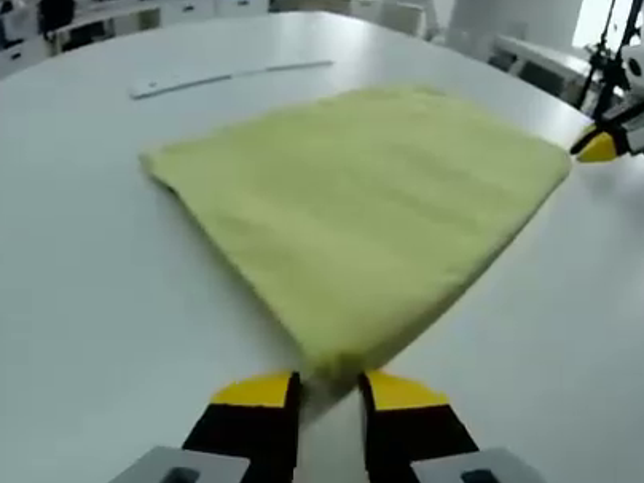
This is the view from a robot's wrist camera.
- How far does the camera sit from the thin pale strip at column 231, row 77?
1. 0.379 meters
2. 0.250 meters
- 1
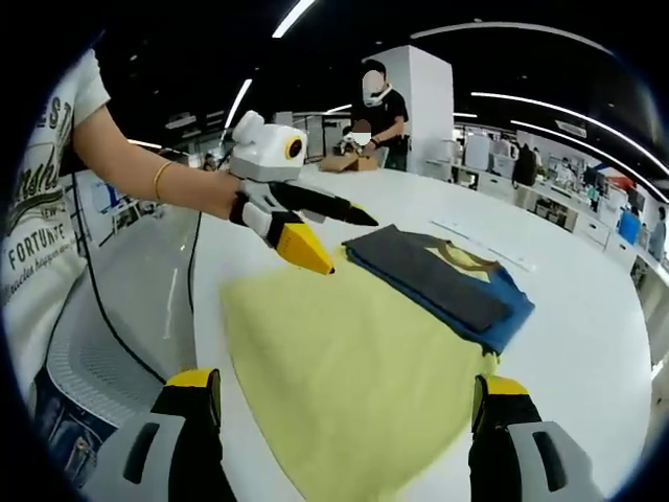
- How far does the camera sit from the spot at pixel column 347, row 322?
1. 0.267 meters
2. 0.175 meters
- 1
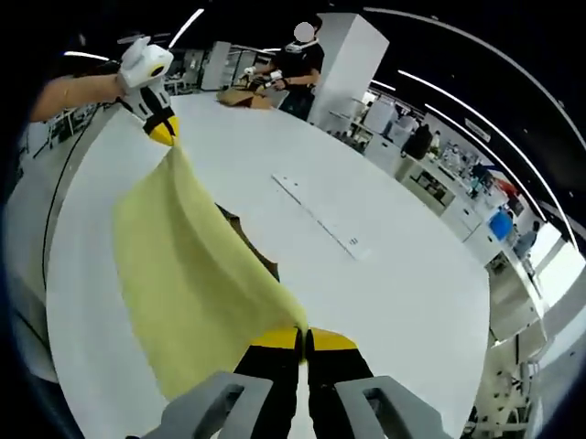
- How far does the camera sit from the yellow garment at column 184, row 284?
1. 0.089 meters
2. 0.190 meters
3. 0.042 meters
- 2
